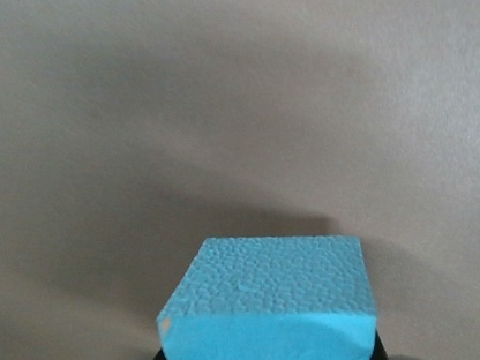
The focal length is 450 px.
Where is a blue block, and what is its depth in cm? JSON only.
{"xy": [267, 323], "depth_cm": 11.9}
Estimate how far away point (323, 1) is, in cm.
17.4
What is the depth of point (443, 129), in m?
0.182
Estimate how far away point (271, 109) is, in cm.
18.3
